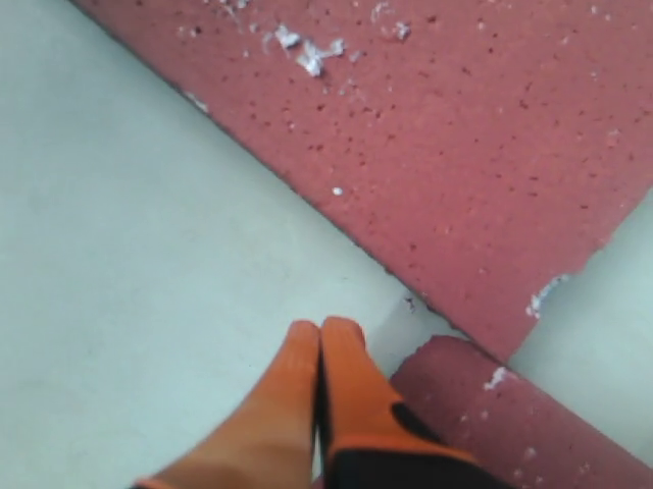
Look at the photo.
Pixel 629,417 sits 215 millimetres from the camera.
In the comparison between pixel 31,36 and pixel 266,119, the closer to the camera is pixel 266,119.
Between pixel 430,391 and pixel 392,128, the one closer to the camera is pixel 392,128.
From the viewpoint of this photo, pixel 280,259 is 181 millimetres away.
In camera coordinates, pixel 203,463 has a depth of 63 millimetres.
